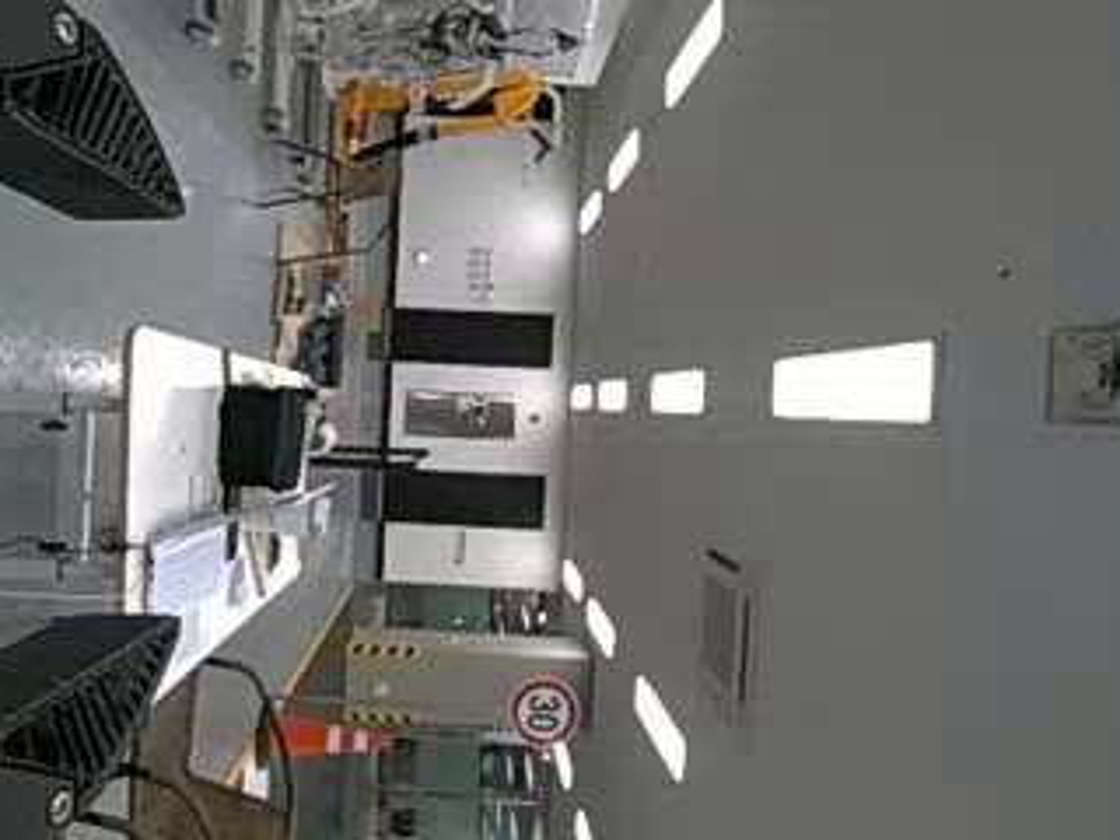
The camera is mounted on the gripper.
Prompt: With the photo rotated by two full turns, is the orange traffic cone to the right or left of the round sign?
Response: left

Prompt: Which side of the frame, right or left, would you cut away to lose the round sign while keeping the orange traffic cone?
Response: right

